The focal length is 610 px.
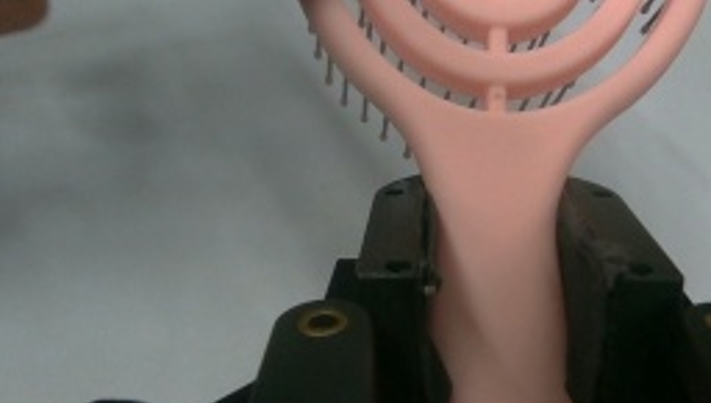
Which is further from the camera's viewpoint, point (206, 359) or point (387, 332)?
point (206, 359)

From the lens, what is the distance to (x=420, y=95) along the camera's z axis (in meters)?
0.084

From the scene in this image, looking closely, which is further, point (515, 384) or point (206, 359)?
point (206, 359)

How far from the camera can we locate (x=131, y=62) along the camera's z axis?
10.33 inches

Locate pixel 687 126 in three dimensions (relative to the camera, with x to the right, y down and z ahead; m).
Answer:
(0.142, -0.032, 0.242)

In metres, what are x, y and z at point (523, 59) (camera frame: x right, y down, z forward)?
(0.024, -0.020, 0.083)

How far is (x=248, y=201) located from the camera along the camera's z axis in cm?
22.6

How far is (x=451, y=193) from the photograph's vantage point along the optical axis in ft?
0.260

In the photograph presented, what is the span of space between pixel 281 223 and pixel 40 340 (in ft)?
0.269

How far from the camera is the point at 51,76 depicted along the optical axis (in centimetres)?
25.8

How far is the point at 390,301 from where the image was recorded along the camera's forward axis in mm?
64

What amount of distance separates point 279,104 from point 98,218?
0.258 ft

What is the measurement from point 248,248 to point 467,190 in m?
0.147

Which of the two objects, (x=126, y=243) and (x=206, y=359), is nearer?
(x=206, y=359)

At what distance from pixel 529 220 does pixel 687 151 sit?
0.647 feet

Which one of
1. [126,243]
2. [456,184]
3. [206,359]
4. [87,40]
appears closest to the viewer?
[456,184]

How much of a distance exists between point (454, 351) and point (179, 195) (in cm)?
17.2

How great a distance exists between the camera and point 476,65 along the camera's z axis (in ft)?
0.275

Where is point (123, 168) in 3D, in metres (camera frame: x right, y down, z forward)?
(-0.084, -0.012, 0.235)

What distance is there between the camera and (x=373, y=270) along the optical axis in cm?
6.5

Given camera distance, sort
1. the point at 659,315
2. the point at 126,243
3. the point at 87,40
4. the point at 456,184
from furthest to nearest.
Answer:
the point at 87,40 > the point at 126,243 > the point at 456,184 > the point at 659,315

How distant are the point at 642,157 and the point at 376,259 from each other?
0.671 feet

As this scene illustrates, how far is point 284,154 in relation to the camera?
237 millimetres
